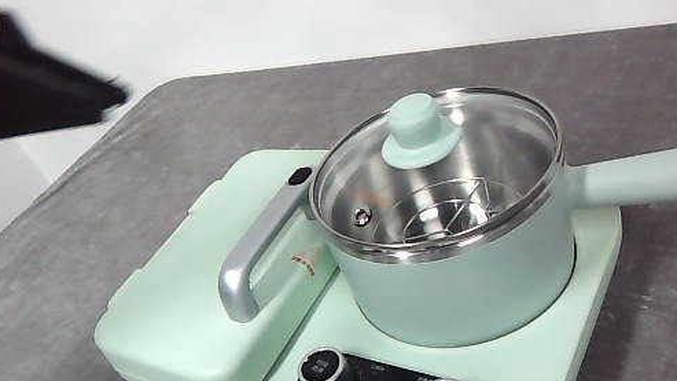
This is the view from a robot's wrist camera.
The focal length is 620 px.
| longest side of the lid at (x=449, y=169) | 153 mm |
| true width of the lid at (x=449, y=169) | 96 mm |
| estimated depth of the lid at (x=449, y=169) | 379 mm |
